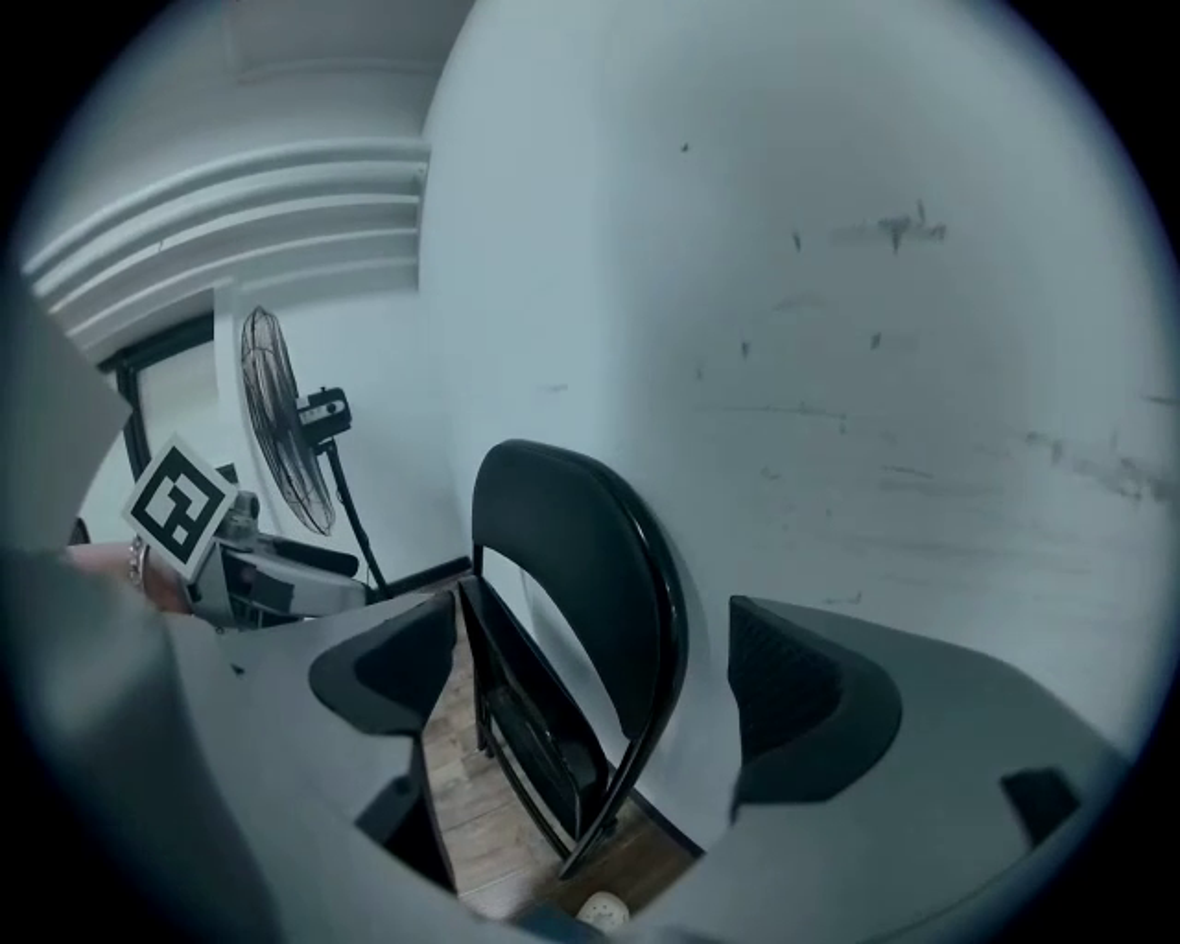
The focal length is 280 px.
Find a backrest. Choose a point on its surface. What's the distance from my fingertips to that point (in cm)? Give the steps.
Where the fingertips would meet: at (574, 598), depth ≈ 10.7 cm
Backrest: at (550, 509), depth ≈ 18.9 cm
Forward = object depth - fingertip depth = 18.9 - 10.7 = 8.2 cm
Right of the fingertips ≈ -2.1 cm
Down from the fingertips ≈ -2.4 cm
Straight-line distance = sqrt(forward^2 + right^2 + down^2) = sqrt(8.2^2 + (-2.1)^2 + (-2.4)^2) = 8.8 cm
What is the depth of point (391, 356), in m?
1.085
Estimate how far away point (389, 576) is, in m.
1.265
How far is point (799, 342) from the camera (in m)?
0.100
